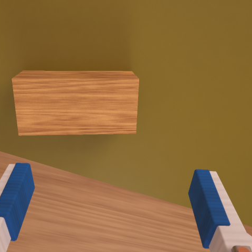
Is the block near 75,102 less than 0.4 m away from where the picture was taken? Yes.
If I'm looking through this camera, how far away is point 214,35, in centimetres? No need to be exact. Approximately 21 cm.
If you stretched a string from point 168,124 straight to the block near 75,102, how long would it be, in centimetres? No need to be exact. Approximately 9 cm.
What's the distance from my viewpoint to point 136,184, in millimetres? Approximately 250 mm.
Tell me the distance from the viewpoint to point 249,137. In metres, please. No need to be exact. Approximately 0.25 m.
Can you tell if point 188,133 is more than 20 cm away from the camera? Yes.
